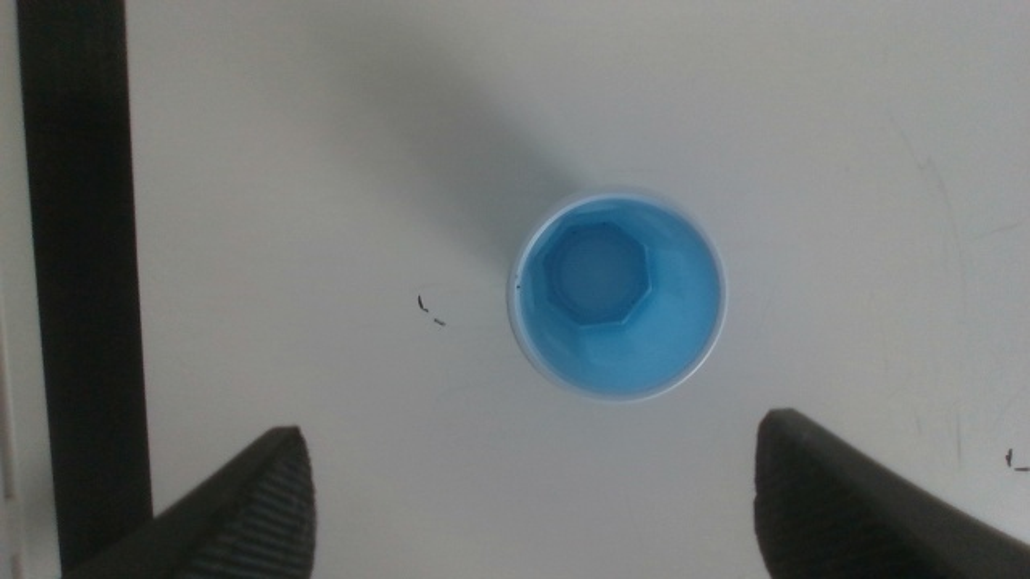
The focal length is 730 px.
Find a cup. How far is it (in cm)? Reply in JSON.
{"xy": [620, 298], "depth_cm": 31.3}
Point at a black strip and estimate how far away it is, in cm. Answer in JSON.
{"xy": [89, 274], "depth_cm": 31.8}
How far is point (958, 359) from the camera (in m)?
0.315
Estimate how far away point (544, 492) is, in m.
0.320
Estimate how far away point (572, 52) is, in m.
0.309
